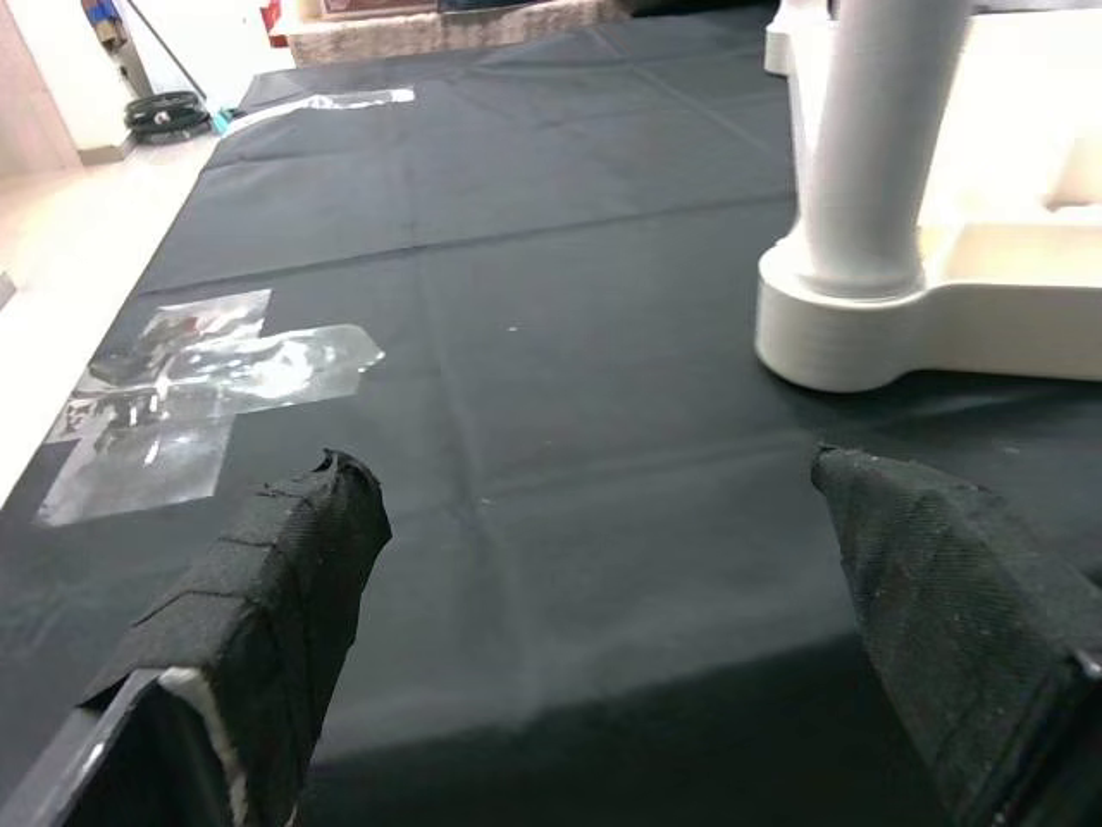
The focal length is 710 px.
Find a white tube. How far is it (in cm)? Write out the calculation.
Position in the image: (897, 47)
Opposite edges: (819, 133), (932, 154)
Size in pixels = √((932 - 819)² + (154 - 133)²) = 115 px
Physical size ≈ 3.1 cm
Distance from the camera = focal length · physical size / size in pixels = 710 · 3.1 / 115 = 19.1 cm
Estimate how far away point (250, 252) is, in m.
0.382
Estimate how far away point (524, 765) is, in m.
0.154
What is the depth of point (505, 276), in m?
0.337
